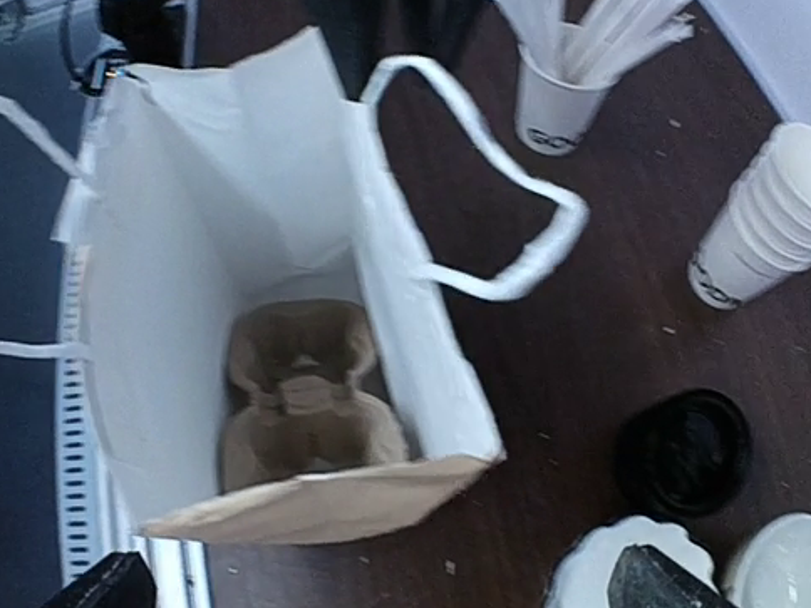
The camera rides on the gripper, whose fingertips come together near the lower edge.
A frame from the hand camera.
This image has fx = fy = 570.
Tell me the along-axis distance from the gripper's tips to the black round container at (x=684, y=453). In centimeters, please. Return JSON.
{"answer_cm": 21.0}
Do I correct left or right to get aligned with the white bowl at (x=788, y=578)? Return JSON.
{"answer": "right"}
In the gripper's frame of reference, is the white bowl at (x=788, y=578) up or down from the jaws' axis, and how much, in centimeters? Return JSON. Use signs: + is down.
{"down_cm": 26.1}
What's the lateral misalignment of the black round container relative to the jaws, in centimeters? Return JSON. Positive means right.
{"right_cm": 21.6}
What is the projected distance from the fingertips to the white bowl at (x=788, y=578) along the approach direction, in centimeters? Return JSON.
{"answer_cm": 15.0}
